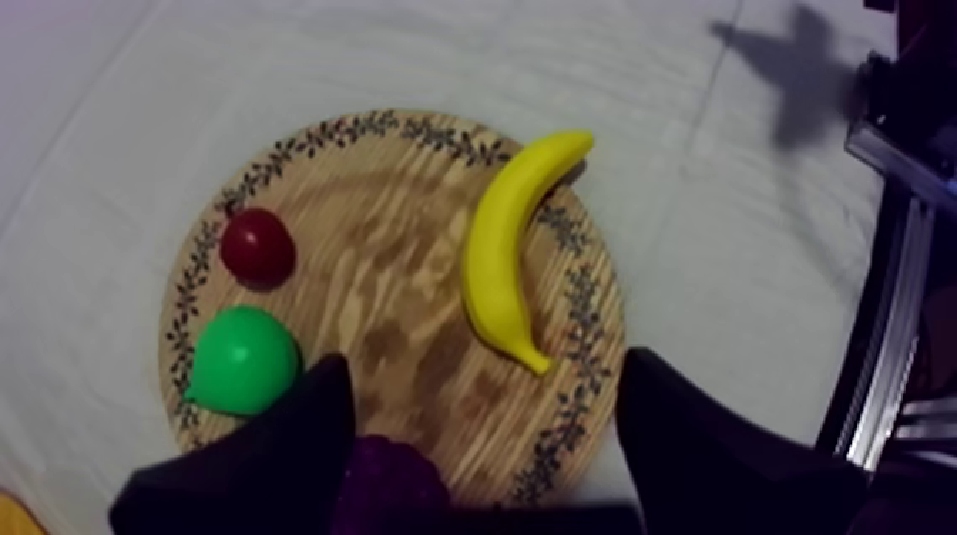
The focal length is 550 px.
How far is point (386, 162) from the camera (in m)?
0.390
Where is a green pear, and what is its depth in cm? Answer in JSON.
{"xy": [241, 362], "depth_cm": 30.9}
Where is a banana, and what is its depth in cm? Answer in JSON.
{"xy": [507, 256], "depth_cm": 32.4}
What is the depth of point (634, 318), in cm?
34.3
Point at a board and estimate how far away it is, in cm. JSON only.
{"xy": [385, 242], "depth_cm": 37.4}
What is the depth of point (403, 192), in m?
0.381
